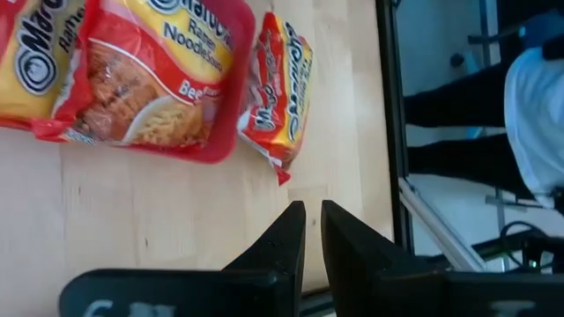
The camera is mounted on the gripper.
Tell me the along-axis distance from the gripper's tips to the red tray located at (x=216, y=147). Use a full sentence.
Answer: Along where the gripper points, the separation between its tips and the red tray located at (x=216, y=147) is 9.9 cm.
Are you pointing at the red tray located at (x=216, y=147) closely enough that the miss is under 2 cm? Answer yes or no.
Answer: no
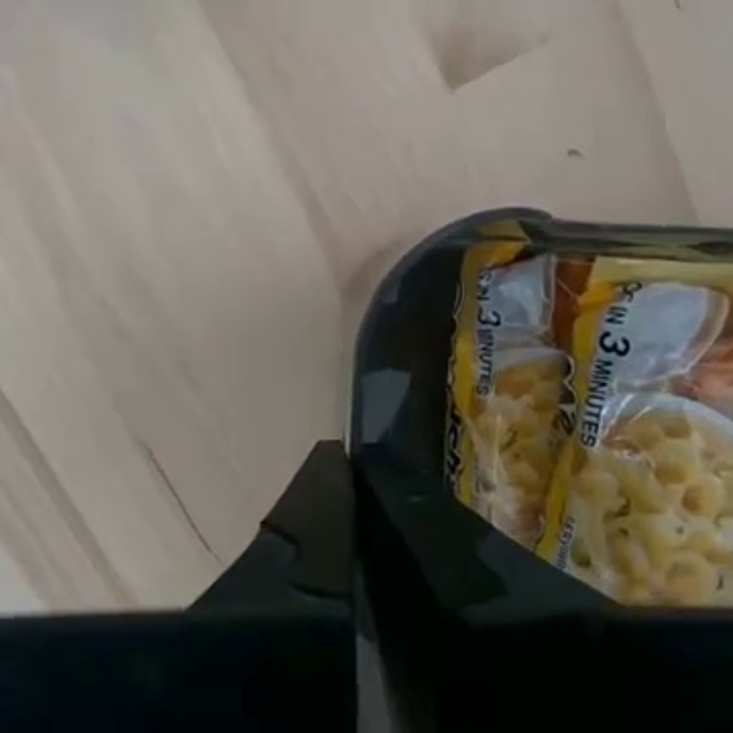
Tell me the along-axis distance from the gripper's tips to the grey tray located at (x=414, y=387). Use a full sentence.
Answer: Along where the gripper points, the separation between its tips and the grey tray located at (x=414, y=387) is 6.4 cm.
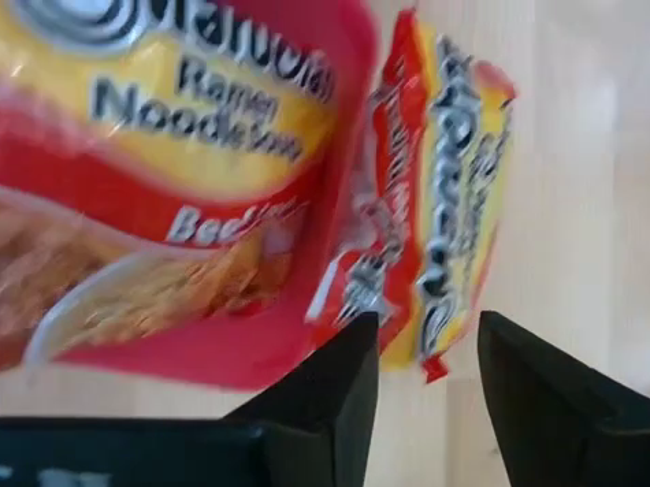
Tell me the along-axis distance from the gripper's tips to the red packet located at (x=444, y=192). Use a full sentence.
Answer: Along where the gripper points, the separation between its tips and the red packet located at (x=444, y=192) is 2.2 cm.
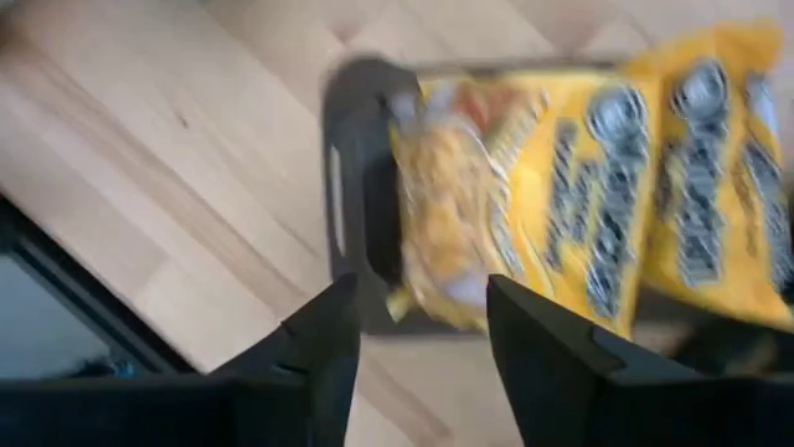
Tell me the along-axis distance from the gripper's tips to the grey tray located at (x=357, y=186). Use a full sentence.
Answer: Along where the gripper points, the separation between its tips and the grey tray located at (x=357, y=186) is 17.0 cm.
